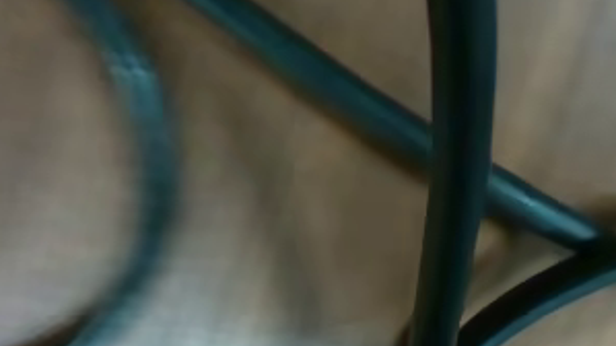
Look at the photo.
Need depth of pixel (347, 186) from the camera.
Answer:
Approximately 0.098 m.
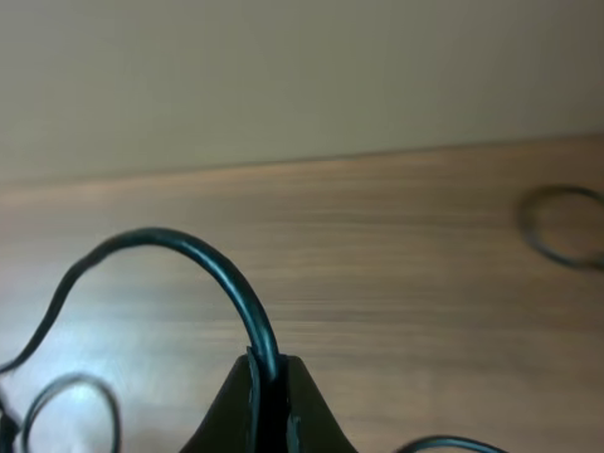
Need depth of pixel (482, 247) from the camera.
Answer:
Approximately 0.480 m.
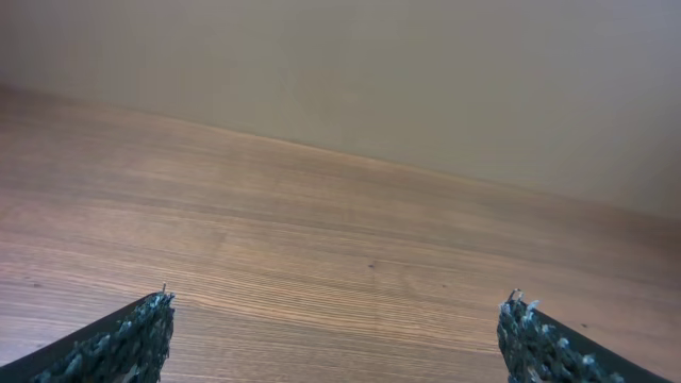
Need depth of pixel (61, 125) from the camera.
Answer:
Approximately 0.493 m.
